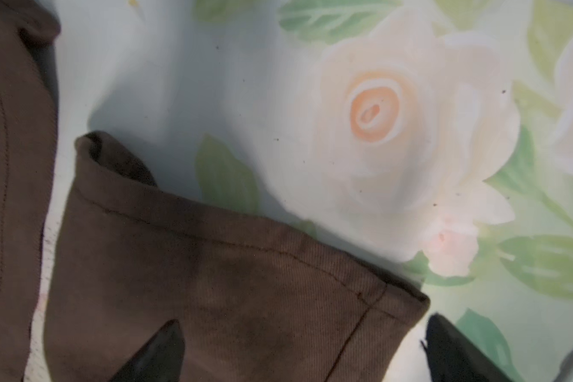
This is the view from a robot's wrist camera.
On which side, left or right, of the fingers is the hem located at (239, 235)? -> left
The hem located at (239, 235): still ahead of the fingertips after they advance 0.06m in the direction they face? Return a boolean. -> False
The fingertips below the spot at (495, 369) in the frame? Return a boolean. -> False
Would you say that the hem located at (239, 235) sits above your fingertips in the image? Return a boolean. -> True
